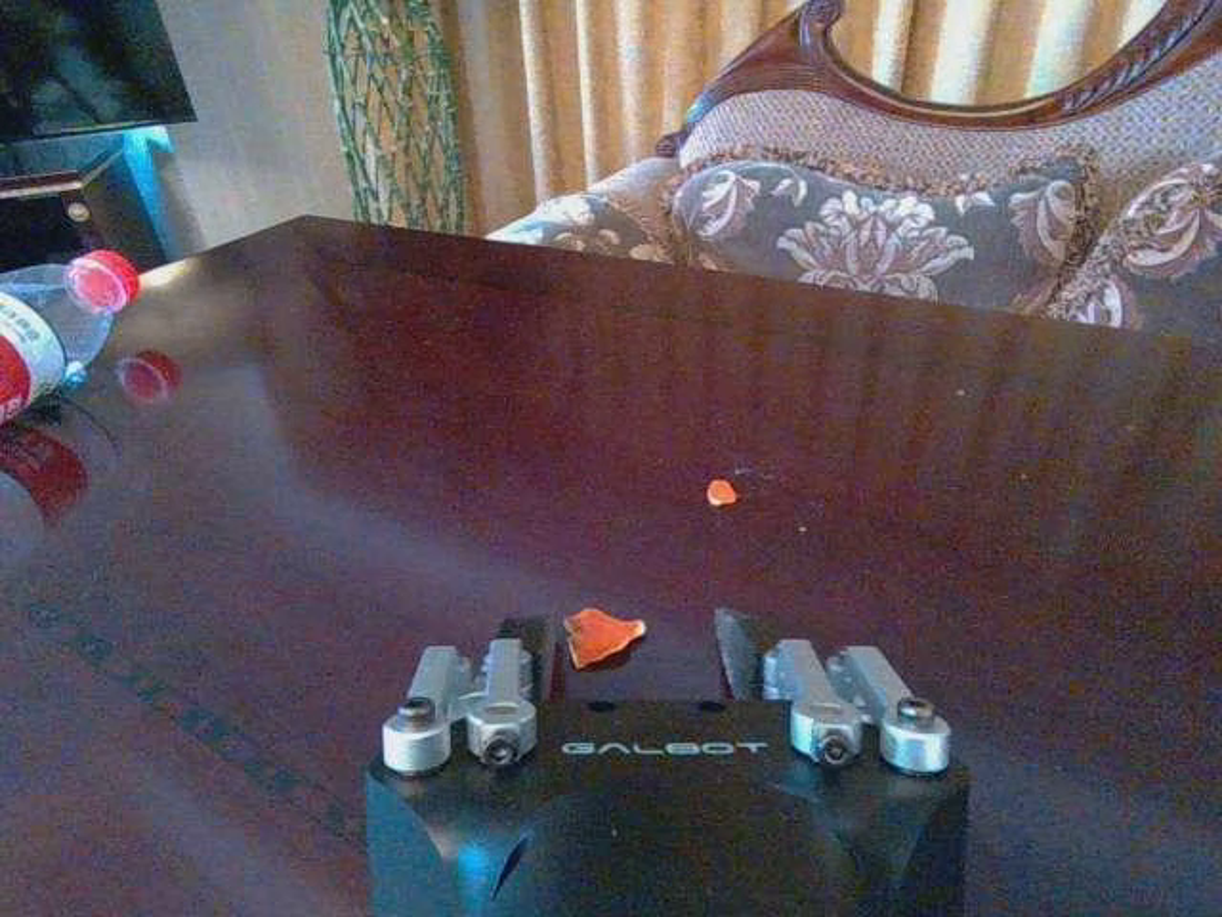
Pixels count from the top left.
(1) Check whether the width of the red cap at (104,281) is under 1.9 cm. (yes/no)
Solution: no
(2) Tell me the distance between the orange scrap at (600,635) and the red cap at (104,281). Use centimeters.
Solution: I'd say 36.4 cm.
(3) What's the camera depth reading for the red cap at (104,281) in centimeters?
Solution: Estimated at 41.0 cm.
